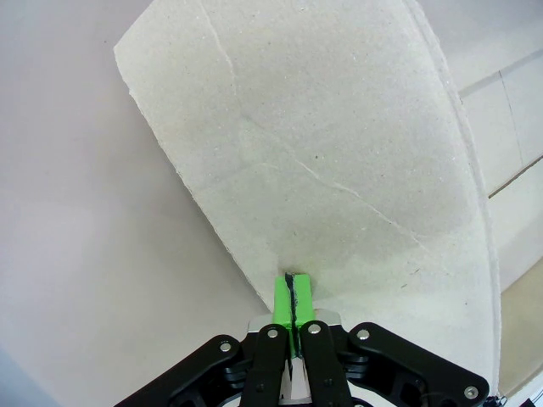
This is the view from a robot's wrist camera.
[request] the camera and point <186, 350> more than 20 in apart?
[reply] Nope
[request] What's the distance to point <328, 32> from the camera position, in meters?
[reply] 0.093
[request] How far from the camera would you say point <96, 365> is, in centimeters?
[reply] 25.3
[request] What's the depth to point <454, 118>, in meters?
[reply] 0.091
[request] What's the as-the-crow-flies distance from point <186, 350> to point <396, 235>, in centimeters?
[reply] 21.2
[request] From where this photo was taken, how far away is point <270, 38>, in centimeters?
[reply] 10.3
